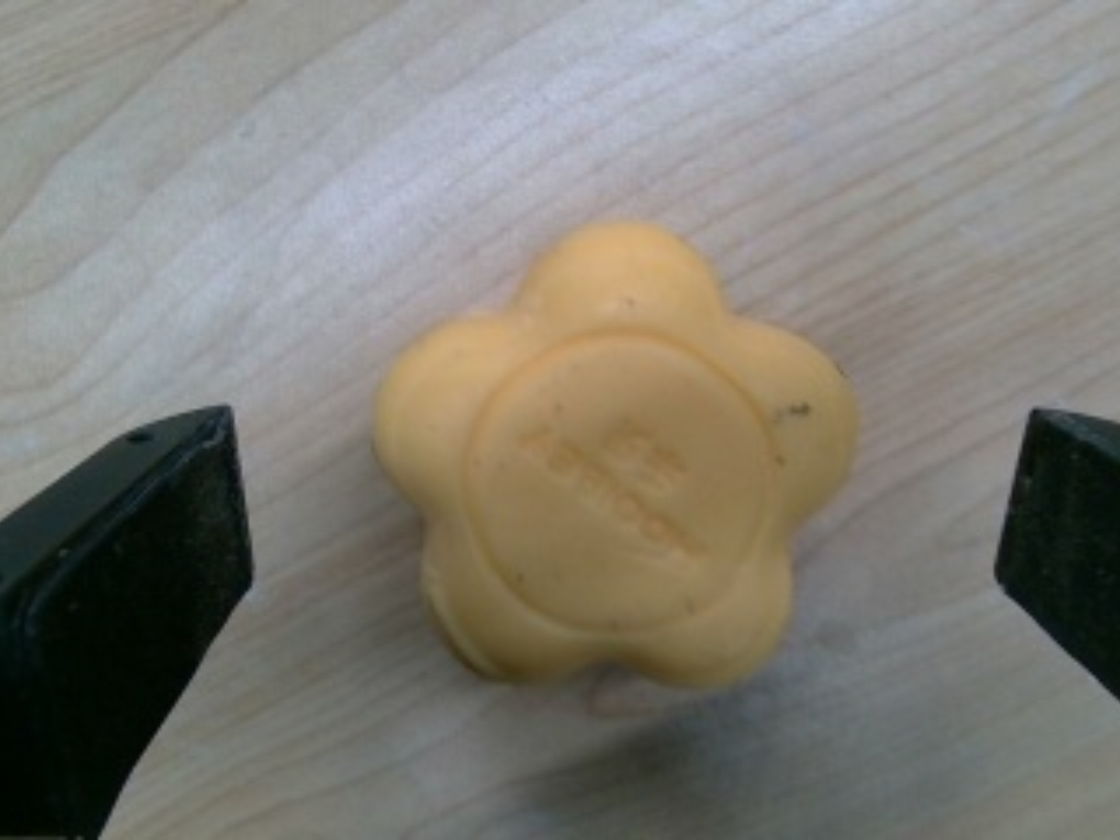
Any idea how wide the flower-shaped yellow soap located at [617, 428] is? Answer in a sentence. The span of the flower-shaped yellow soap located at [617, 428] from edge to edge is 0.060 m.
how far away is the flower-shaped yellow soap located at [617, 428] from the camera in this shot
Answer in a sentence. The camera is separated from the flower-shaped yellow soap located at [617, 428] by 0.092 m.
